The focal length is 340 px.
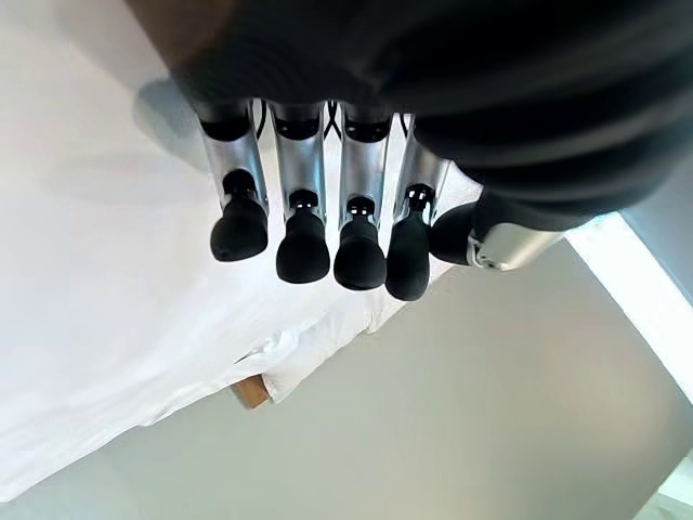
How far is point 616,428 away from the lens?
1085 mm

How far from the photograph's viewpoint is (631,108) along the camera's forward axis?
0.161ft

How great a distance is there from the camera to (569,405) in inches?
42.05

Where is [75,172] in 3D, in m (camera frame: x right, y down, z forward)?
(-0.092, -0.035, 0.112)

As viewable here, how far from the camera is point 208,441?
2.800 feet

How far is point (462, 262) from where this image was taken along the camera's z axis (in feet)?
0.390

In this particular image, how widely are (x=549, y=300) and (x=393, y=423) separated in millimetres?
648

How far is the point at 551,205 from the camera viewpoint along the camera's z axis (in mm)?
69

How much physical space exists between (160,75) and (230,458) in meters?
0.948

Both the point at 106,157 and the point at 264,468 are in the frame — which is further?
the point at 264,468

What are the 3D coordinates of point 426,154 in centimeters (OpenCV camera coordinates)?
(2.5, -4.3, 11.6)

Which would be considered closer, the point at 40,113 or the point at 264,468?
the point at 40,113

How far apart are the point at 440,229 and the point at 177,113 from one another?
10.0cm

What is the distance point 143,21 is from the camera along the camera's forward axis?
0.258 ft

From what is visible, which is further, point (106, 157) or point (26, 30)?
point (106, 157)

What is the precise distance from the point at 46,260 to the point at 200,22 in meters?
0.121

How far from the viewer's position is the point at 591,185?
0.060 metres

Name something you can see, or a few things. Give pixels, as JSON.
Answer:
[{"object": "white bedding", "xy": [97, 293]}, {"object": "pale wall", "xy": [488, 412]}]
